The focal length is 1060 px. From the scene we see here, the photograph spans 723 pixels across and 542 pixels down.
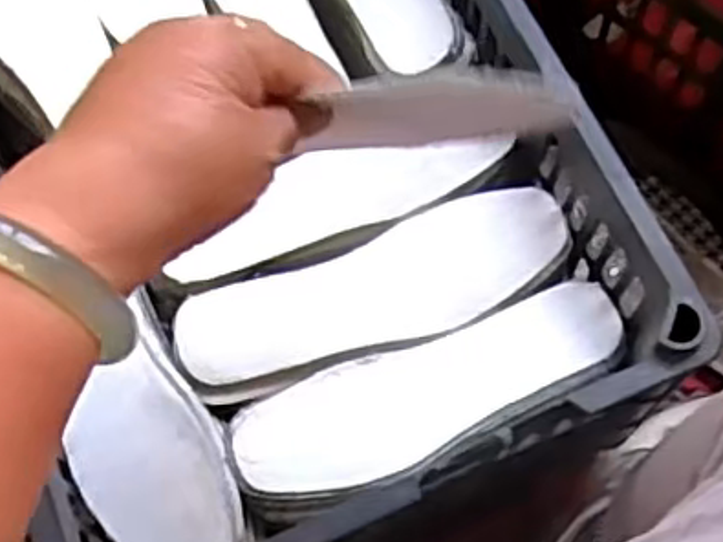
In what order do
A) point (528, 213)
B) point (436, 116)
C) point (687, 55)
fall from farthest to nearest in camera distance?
point (687, 55), point (528, 213), point (436, 116)

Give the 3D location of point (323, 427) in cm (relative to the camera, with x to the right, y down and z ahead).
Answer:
(-2.1, 8.7, 59.9)

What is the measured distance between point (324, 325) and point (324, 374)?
0.030m

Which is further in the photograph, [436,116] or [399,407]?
[399,407]

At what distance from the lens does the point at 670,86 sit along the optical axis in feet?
2.597

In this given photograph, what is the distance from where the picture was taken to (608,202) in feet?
1.904

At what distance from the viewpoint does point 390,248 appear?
0.642 m

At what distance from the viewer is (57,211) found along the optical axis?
1.022 feet

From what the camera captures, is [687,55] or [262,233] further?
[687,55]

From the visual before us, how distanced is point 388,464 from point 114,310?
0.961 ft

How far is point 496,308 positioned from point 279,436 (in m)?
0.147

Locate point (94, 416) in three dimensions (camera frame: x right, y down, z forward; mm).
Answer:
(-143, 77, 577)

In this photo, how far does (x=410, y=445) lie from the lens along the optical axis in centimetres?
59.5

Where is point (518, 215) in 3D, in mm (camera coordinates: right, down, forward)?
(95, -34, 637)

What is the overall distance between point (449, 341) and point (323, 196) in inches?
4.60

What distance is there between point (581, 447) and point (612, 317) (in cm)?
21.7

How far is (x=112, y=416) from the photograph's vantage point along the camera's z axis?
1.891ft

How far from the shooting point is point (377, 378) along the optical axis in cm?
61.4

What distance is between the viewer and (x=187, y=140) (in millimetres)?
326

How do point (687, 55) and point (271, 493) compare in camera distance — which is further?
point (687, 55)

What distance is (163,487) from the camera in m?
0.561

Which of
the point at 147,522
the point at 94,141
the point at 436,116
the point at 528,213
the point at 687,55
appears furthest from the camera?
the point at 687,55

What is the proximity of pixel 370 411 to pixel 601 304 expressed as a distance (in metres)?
0.146
